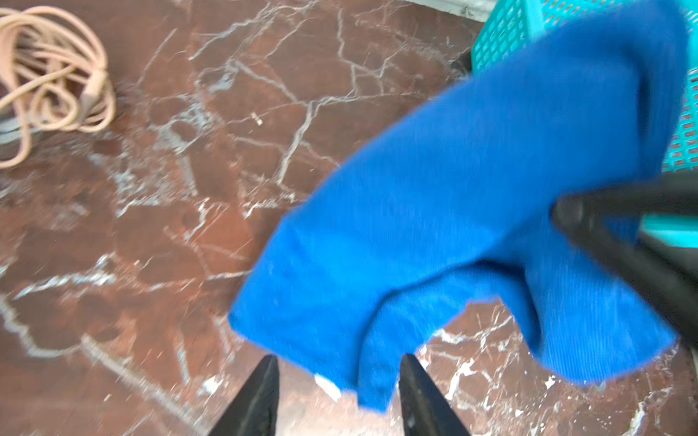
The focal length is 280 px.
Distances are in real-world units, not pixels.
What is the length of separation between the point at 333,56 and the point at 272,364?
0.273 meters

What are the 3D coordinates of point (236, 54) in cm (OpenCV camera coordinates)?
(-10.2, -13.9, 24.8)

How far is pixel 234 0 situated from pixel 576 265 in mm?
321

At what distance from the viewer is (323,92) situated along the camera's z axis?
0.270m

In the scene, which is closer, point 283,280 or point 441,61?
point 283,280

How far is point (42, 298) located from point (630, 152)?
328 mm

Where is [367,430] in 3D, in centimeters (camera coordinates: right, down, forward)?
(1.5, 16.6, 23.9)

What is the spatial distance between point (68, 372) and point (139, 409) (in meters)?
0.051

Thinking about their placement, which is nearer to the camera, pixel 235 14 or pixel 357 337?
pixel 357 337

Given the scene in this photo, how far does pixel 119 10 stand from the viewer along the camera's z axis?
222 millimetres

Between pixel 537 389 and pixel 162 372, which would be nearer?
pixel 162 372

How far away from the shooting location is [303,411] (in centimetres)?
22.5

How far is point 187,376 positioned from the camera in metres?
0.204

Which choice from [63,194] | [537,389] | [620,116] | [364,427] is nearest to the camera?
[620,116]

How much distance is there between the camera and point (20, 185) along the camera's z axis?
18.7cm

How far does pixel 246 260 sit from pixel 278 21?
0.702ft

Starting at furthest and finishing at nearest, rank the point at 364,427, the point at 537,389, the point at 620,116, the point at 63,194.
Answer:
the point at 537,389, the point at 364,427, the point at 63,194, the point at 620,116

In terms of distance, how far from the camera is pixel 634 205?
0.307ft

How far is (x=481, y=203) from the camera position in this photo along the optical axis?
13.6cm

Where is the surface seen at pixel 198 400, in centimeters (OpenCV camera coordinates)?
(-11.0, 12.4, 20.4)

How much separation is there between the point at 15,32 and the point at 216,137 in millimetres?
131

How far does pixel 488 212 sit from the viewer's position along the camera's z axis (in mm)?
137

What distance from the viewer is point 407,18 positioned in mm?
314
